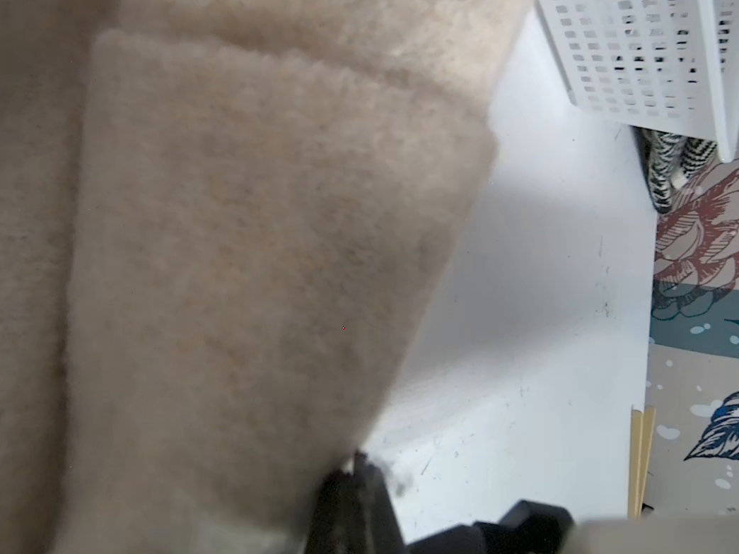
measured distance pixel (253, 59) to pixel (423, 473) (m): 0.250
pixel (552, 473) distance from lens (m): 0.430
estimated depth of pixel (641, 97) (m): 0.346
pixel (361, 7) z distance from camera (m): 0.072
pixel (720, 465) camera range (m): 0.693
depth separation pixel (253, 59) to pixel (423, 473) (m): 0.206
Euclidean pixel (552, 473)–pixel (215, 46) (m): 0.440
distance camera to pixel (215, 46) (m): 0.075
